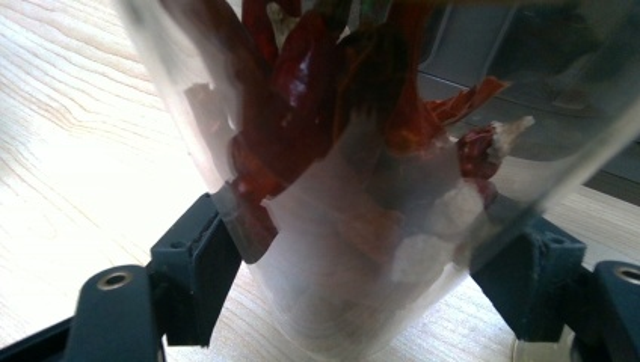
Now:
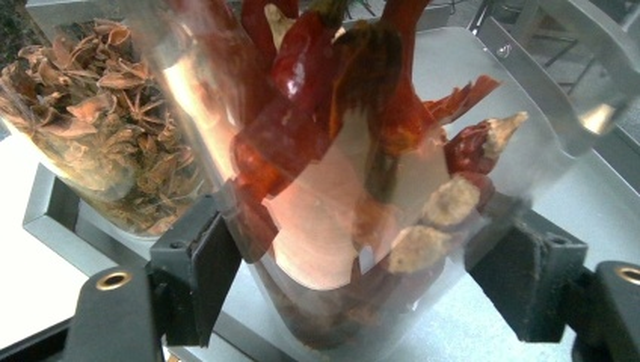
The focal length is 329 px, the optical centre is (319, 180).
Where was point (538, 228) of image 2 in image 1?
on the gripper
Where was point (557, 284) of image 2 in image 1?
on the gripper
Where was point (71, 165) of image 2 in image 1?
out of view
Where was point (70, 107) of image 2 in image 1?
out of view
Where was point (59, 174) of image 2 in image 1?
out of view
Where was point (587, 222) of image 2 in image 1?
out of view
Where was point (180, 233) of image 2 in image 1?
on the gripper
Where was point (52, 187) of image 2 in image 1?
out of view
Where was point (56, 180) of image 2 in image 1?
out of view
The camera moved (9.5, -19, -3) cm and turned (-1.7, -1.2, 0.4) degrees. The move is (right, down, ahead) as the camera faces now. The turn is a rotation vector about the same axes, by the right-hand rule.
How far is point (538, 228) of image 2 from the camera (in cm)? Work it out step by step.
Same point in image 1: it moves with the camera, so can't triangulate
Estimated depth ≈ 7.3 cm
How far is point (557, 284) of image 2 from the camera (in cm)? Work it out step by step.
Same point in image 1: it moves with the camera, so can't triangulate
Estimated depth ≈ 6.8 cm
